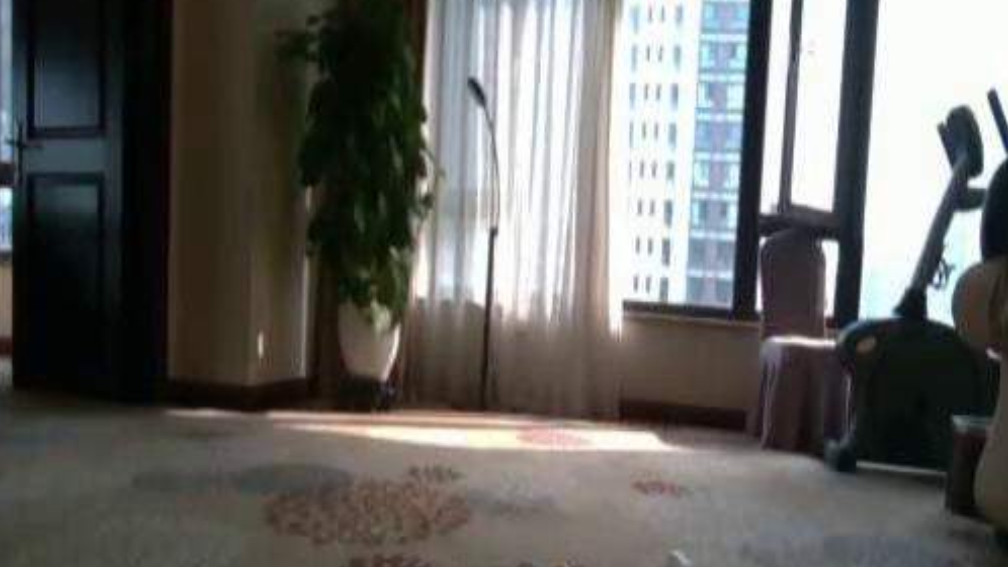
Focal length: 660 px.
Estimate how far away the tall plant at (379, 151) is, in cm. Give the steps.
Real size ≈ 62.2 cm
Opposite edges: (301, 163), (425, 145)
Size in the image = √((425 − 301)² + (163 − 145)²) = 125 px
Depth = focal length × real size / size in the image = 660 × 62.2 / 125 = 328.4 cm
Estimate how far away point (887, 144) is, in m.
3.807
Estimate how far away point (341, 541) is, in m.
1.570
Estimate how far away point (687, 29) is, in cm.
391.6
